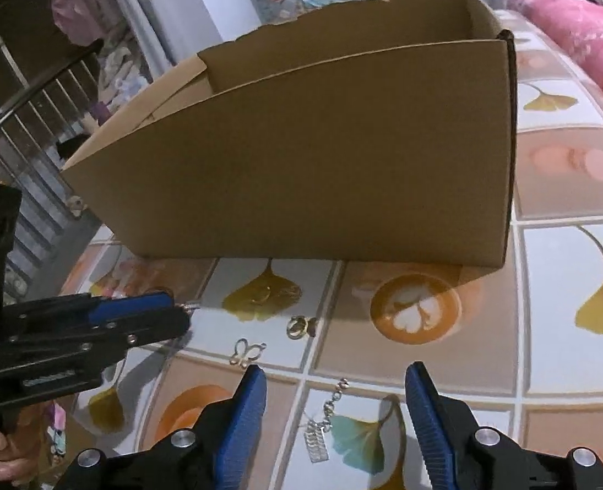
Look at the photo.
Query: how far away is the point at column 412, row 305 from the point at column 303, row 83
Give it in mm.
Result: approximately 112mm
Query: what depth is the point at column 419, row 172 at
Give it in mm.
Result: approximately 124mm
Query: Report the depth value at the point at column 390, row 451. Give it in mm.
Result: approximately 114mm
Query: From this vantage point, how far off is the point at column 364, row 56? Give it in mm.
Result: approximately 94mm
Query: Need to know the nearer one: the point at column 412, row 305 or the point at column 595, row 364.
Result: the point at column 595, row 364
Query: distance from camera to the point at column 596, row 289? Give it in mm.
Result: approximately 112mm
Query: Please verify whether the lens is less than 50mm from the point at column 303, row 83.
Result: no
